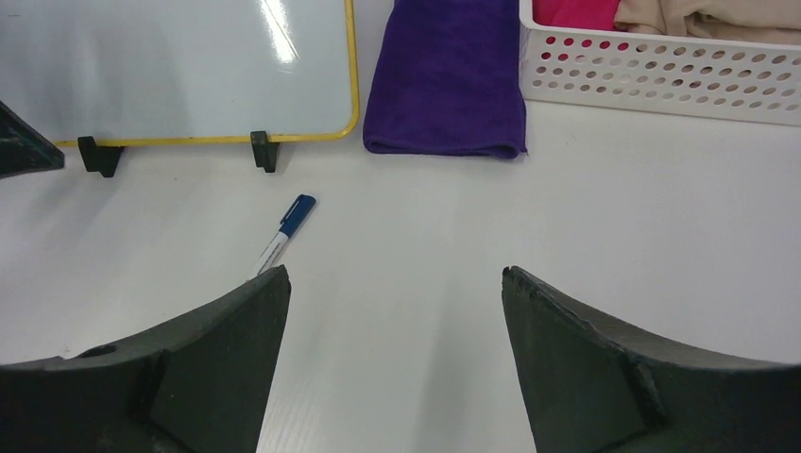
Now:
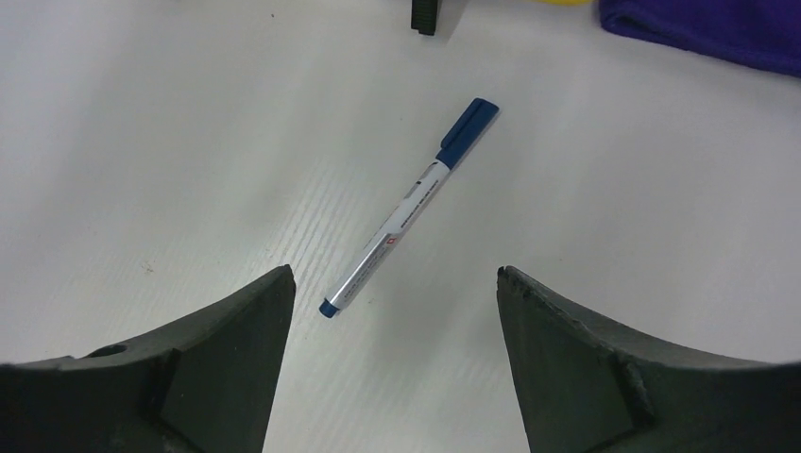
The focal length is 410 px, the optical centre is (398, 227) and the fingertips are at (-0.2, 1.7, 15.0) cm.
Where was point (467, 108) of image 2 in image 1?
[295, 200]
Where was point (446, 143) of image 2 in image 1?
[284, 221]
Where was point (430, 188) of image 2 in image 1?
[275, 248]
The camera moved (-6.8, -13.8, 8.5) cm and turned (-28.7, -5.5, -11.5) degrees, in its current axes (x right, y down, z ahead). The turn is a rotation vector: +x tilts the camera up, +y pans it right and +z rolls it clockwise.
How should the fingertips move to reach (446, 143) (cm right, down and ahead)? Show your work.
Match in image 1: (284, 221)
Lens distortion: small
With the camera's turn undone = (284, 221) rotated by (28.7, 5.5, 11.5) degrees = (338, -25)
Shift in y = -25 - 143 = -168 px
Pixels from centre = -25 - 227 = -252 px
Depth = (focal length * move down - pixels from centre * move ahead) / shift = (410 * (-13.8) - (-252) * 8.5) / (-168) = (-5658 - (-2142)) / (-168) = -3516 / (-168) = 20.9 cm
Right of the camera = (x - centre x) * depth / focal length = (446 - 398) * 20.9 / 410 = 2.4 cm
Down from the camera = (y - centre y) * depth / focal length = (143 - 227) * 20.9 / 410 = -4.3 cm
From the fingertips = (right, down, depth) - fingertips = (2.4, -4.3, 20.9) - (-0.2, 1.7, 15.0) = (2.6, -6.0, 5.9) cm
Is that point where the fingertips would close? no
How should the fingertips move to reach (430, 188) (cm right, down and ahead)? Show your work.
Match in image 1: (275, 248)
Lens distortion: small
With the camera's turn undone = (275, 248) rotated by (28.7, 5.5, 11.5) degrees = (325, 8)
Shift in y = 8 - 188 = -180 px
Pixels from centre = 8 - 227 = -219 px
Depth = (focal length * move down - pixels from centre * move ahead) / shift = (410 * (-13.8) - (-219) * 8.5) / (-180) = (-5658 - (-1861.5)) / (-180) = -3796.5 / (-180) = 21.1 cm
Right of the camera = (x - centre x) * depth / focal length = (430 - 398) * 21.1 / 410 = 1.6 cm
Down from the camera = (y - centre y) * depth / focal length = (188 - 227) * 21.1 / 410 = -2.0 cm
From the fingertips = (right, down, depth) - fingertips = (1.6, -2.0, 21.1) - (-0.2, 1.7, 15.0) = (1.8, -3.7, 6.1) cm
Is that point where the fingertips would close? no
